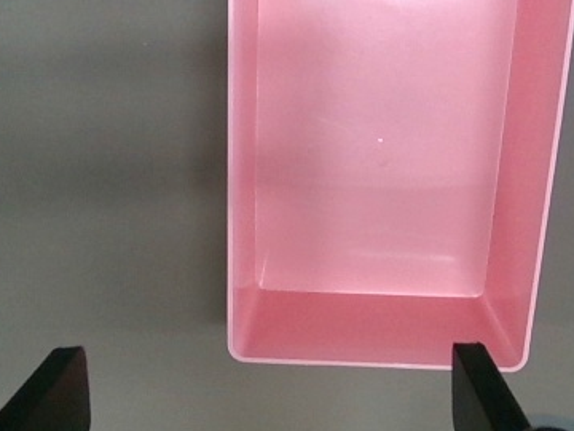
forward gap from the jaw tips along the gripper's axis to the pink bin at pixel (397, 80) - 38.2 cm.
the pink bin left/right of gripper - Right.
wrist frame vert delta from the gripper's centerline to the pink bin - Up: 5.9 cm.
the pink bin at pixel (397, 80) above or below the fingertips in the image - Above.
